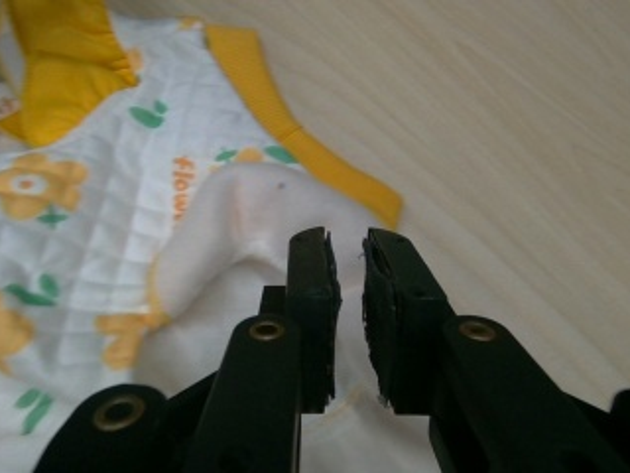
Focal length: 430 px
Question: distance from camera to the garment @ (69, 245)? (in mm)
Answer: roughly 136 millimeters

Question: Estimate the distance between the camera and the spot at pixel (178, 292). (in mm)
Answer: roughly 141 millimeters

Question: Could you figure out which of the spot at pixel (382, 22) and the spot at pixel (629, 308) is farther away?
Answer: the spot at pixel (382, 22)

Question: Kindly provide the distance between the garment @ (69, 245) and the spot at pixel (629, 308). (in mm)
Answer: roughly 210 millimeters

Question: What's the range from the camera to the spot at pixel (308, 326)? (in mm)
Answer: roughly 71 millimeters

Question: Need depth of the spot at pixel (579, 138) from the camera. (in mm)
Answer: roughly 199 millimeters

